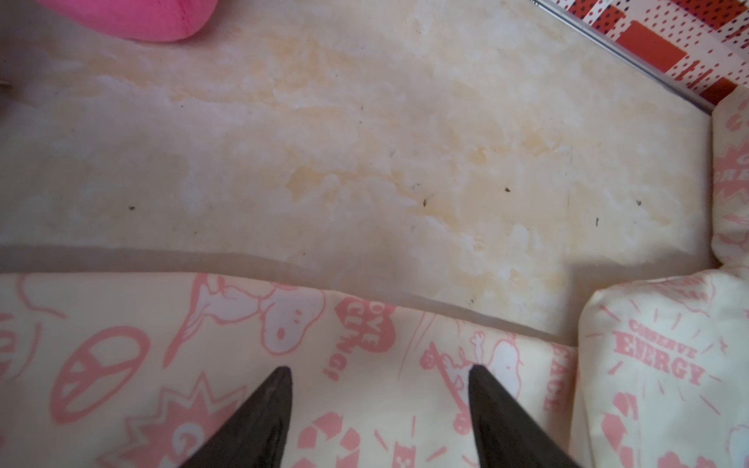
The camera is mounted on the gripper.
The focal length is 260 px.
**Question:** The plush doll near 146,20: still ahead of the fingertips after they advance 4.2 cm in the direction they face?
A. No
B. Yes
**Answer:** B. Yes

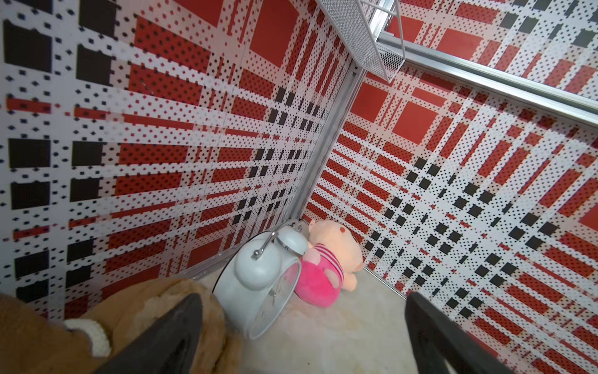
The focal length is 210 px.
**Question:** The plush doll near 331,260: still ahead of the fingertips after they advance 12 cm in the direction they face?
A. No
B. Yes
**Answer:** B. Yes

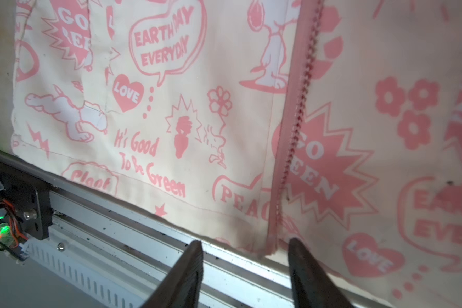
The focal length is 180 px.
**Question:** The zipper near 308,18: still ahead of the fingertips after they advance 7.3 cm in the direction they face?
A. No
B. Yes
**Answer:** A. No

